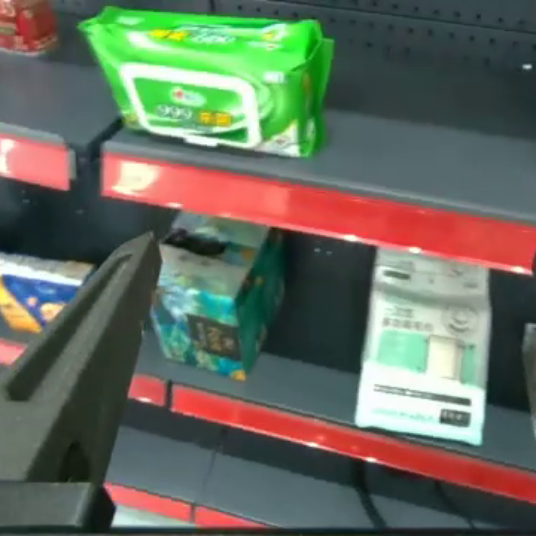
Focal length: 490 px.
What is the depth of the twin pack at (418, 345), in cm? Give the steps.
True size ≈ 17.3 cm
Opposite edges: (366, 339), (488, 354)
Apparent size = sqrt((488 - 366)^2 + (354 - 339)^2) = 123 px
Distance from the camera = focal length * true size / apparent size = 490 * 17.3 / 123 = 68.9 cm
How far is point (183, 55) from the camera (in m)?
0.386
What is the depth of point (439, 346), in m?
0.701
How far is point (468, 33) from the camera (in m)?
0.592
